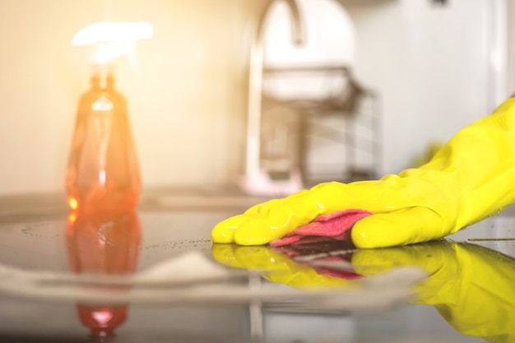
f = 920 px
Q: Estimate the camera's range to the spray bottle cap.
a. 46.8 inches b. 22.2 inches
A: a. 46.8 inches
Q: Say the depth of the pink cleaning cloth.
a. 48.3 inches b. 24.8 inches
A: b. 24.8 inches
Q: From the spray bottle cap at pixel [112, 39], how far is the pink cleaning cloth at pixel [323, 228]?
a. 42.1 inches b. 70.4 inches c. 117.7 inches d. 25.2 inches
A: d. 25.2 inches
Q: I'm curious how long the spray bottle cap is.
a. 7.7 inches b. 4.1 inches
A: b. 4.1 inches
